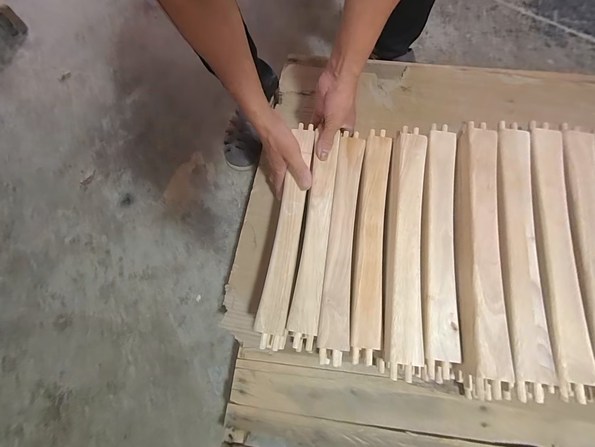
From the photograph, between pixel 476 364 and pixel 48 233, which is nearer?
pixel 476 364

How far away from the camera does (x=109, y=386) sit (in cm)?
60.2

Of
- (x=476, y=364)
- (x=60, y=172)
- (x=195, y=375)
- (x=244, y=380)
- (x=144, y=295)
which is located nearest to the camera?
(x=476, y=364)

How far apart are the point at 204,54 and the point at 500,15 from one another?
1.060 metres

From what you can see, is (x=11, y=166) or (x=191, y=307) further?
(x=11, y=166)

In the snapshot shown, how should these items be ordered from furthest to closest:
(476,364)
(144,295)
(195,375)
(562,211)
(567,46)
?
(567,46) > (144,295) > (195,375) > (562,211) > (476,364)

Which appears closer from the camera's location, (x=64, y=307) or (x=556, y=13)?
(x=64, y=307)

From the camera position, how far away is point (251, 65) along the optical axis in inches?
15.95

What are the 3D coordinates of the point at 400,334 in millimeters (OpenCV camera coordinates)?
(143, 154, 391)

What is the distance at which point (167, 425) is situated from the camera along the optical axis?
572 millimetres

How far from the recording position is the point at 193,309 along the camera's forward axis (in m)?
0.650

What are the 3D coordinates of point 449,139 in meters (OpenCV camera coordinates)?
(0.267, -0.146, 0.495)

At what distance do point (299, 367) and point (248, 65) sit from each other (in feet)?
1.639

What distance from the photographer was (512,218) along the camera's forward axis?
1.350 ft

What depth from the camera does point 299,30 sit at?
921 mm

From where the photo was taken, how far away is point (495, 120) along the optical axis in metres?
0.672

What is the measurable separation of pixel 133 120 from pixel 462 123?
0.890 metres

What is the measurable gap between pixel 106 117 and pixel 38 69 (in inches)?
12.58

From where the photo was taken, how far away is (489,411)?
1.578 feet

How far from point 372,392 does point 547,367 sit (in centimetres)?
26.1

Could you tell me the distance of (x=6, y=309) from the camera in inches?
25.70

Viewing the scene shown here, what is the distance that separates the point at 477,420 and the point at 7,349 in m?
0.960

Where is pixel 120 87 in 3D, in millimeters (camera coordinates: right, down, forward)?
(-551, -423, 878)
